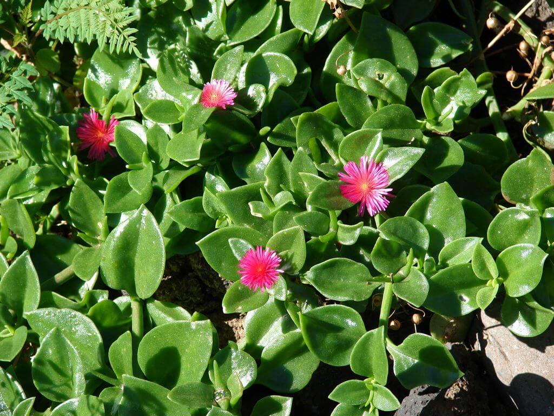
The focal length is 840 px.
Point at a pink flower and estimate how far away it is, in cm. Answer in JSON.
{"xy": [366, 185], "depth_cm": 25.2}
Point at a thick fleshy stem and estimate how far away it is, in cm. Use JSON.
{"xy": [386, 306], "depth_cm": 24.8}
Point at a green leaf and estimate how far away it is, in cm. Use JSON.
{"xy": [134, 255], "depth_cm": 26.8}
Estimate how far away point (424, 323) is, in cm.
28.1
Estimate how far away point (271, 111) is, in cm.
27.8
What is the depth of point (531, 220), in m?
0.248
